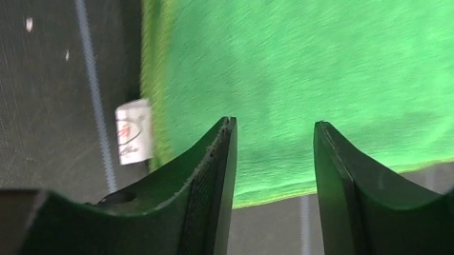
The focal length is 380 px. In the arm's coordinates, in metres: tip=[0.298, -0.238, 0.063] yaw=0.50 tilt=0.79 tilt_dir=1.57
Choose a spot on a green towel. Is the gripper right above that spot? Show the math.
Green towel: pixel (421, 39)
Where the gripper would land: (241, 105)
Offset right in the image ≈ 0.112 m
Offset up in the image ≈ 0.029 m
Image right, in the arm's axes = (cos(yaw), sin(yaw)) = (cos(0.50), sin(0.50)) = (0.878, 0.479)
Image up, in the arm's axes = (-sin(yaw), cos(yaw)) = (-0.479, 0.878)
Move = offset right × image right + offset up × image up = 0.112 × (0.878, 0.479) + 0.029 × (-0.479, 0.878) = (0.084, 0.079) m
Target = tip + move = (0.298, -0.238) + (0.084, 0.079) = (0.382, -0.159) m
Distance to move = √(0.084² + 0.079²) = 0.115 m
Lined up (within 0.02 m)? 0.115 ≥ 0.02, so no
